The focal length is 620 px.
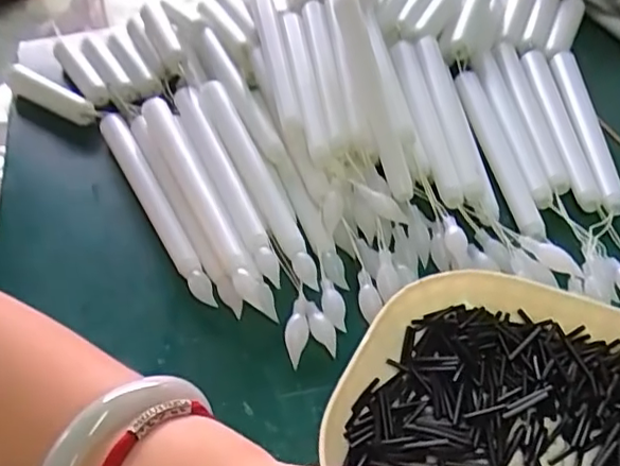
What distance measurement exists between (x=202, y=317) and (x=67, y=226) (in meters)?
0.12

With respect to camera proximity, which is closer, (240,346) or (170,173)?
(240,346)

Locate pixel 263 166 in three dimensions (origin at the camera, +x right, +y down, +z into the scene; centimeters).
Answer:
(-2.7, -3.9, 36.2)

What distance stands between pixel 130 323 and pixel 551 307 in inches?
7.81

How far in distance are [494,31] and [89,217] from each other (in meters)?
0.32

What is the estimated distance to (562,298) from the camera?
279mm

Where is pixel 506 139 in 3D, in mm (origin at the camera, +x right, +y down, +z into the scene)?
(117, -56, 377)

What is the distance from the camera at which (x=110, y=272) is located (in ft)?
1.08

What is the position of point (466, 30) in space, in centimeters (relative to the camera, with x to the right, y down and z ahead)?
(11.1, -14.3, 44.4)

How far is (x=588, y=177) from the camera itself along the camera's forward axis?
34.5cm

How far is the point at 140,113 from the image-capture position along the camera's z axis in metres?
0.40

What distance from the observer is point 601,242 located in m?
0.31

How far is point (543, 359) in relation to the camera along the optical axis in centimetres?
26.5

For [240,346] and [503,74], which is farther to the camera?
[503,74]

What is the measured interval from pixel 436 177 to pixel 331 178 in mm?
59

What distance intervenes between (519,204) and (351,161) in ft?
0.31

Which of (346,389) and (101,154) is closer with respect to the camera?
(346,389)

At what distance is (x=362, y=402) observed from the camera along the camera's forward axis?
25.4 centimetres

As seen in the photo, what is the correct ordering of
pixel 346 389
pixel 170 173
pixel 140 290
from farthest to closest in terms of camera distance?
pixel 170 173 > pixel 140 290 > pixel 346 389

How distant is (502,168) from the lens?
13.98 inches

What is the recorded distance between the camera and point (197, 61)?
481 mm

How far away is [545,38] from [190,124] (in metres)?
0.26

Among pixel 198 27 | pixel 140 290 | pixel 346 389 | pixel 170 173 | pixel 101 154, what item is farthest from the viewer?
pixel 198 27
